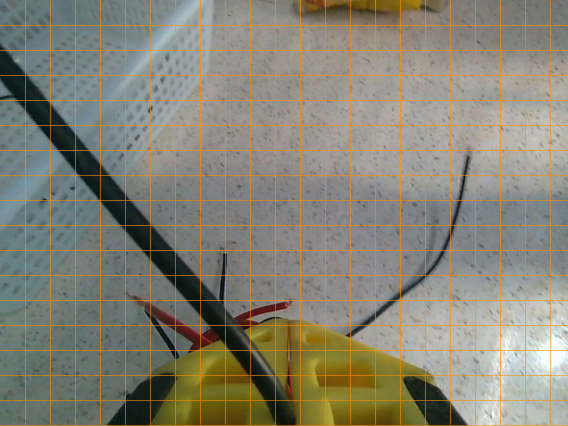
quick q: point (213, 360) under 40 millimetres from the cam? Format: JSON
{"result": false}
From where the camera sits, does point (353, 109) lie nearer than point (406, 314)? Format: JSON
{"result": false}
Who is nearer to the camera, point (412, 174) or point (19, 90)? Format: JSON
{"result": "point (19, 90)"}
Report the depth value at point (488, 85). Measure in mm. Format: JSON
{"result_mm": 328}
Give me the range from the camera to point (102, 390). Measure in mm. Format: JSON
{"result_mm": 227}
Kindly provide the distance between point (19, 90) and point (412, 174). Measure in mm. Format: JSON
{"result_mm": 280}
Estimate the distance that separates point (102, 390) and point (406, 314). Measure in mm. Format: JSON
{"result_mm": 211}
